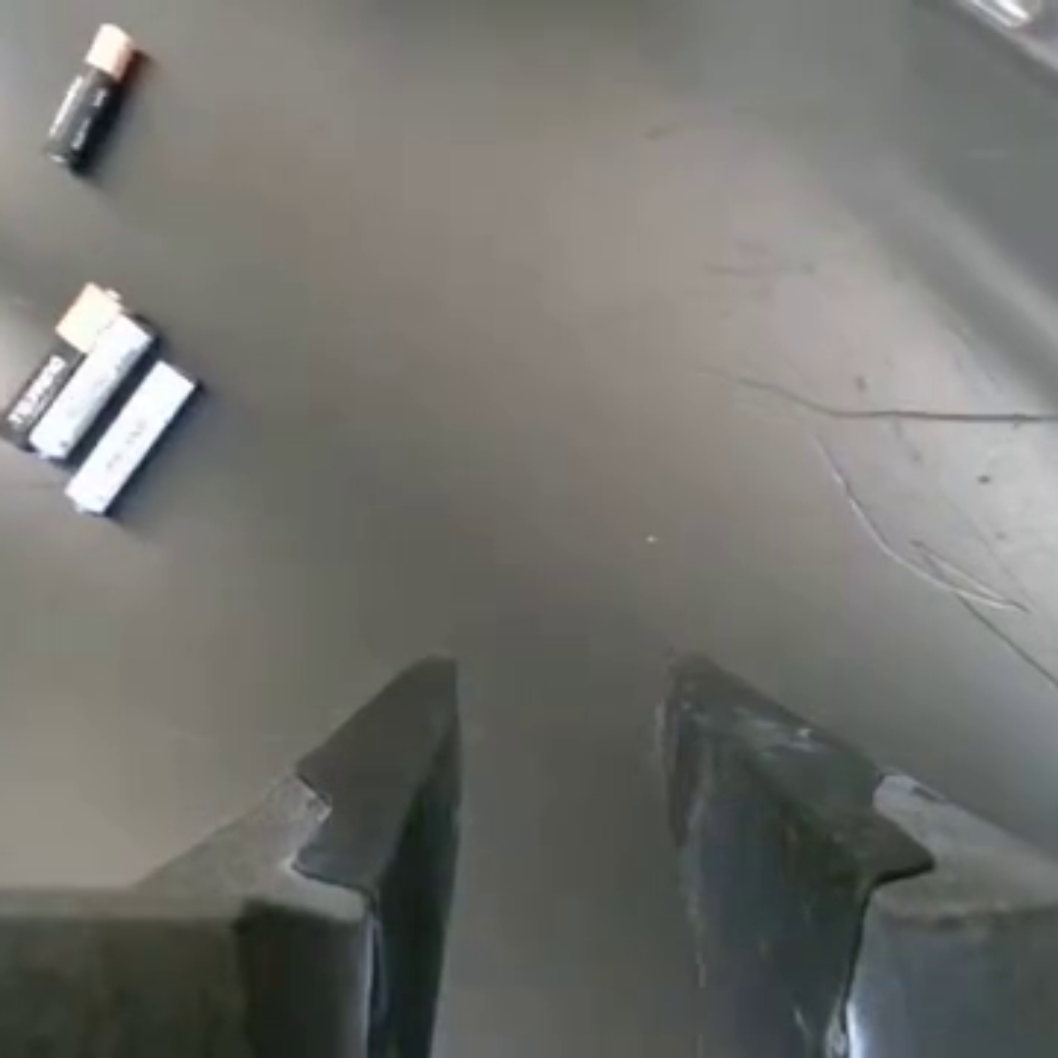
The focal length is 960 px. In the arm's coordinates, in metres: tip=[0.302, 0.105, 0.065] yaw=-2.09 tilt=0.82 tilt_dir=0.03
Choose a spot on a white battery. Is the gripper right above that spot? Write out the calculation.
White battery: at (127, 339)
Where the gripper would land: (702, 748)
Error right in the picture ~ -0.134 m
Error up in the picture ~ 0.106 m
Picture right, in the arm's axes = (cos(yaw), sin(yaw)) = (cos(-2.09), sin(-2.09)) = (-0.496, -0.868)
Picture up, in the arm's axes = (-sin(yaw), cos(yaw)) = (0.868, -0.496)
Move = error right * picture right + error up * picture up = -0.134 * (-0.496, -0.868) + 0.106 * (0.868, -0.496) = (0.158, 0.064) m
New position = tip + move = (0.302, 0.105) + (0.158, 0.064) = (0.460, 0.169) m
Distance to move = sqrt(0.158**2 + 0.064**2) = 0.170 m
Lined up (within 0.02 m)? 0.170 >= 0.02, so no
